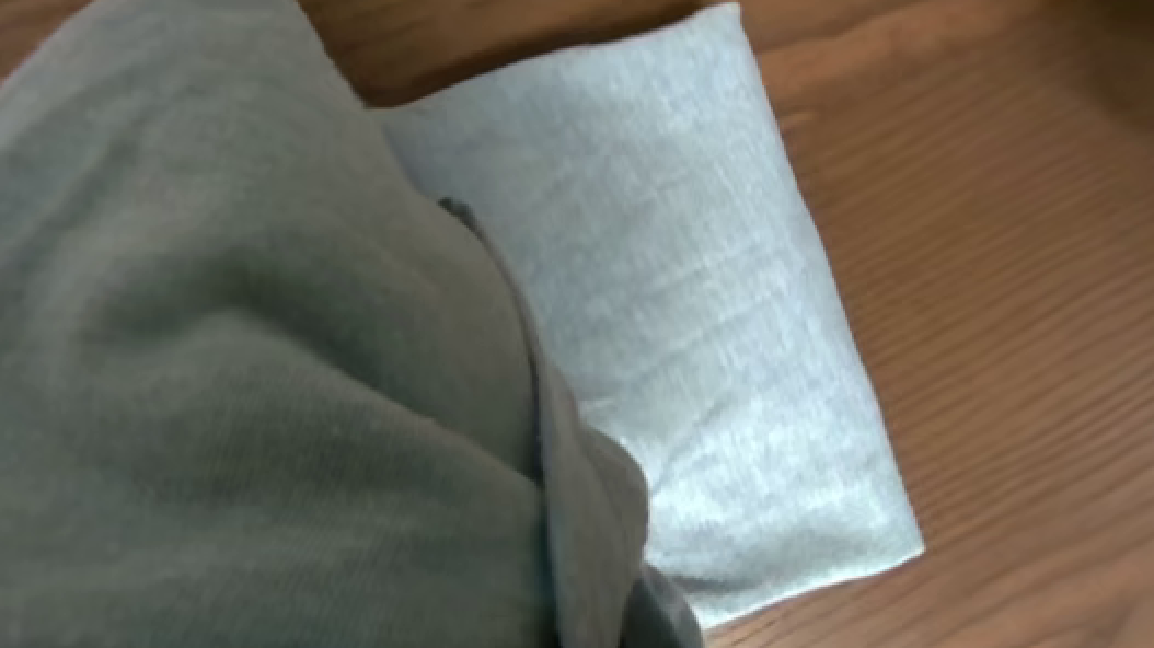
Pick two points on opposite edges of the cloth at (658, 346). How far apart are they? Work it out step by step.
Physical size ≈ 17.1 cm
Endpoints: (555, 54), (753, 611)
Size in the image = √((753 − 555)² + (611 − 54)²) = 591 px
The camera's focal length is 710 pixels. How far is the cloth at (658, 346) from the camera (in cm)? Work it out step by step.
Depth = focal length × physical size / size in the image = 710 × 17.1 / 591 = 20.5 cm
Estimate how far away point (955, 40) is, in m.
0.226
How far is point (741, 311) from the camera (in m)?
0.207
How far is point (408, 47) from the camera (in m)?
0.200
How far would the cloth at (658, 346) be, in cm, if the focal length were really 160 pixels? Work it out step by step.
Depth = focal length × physical size / size in the image = 160 × 17.1 / 591 = 4.6 cm
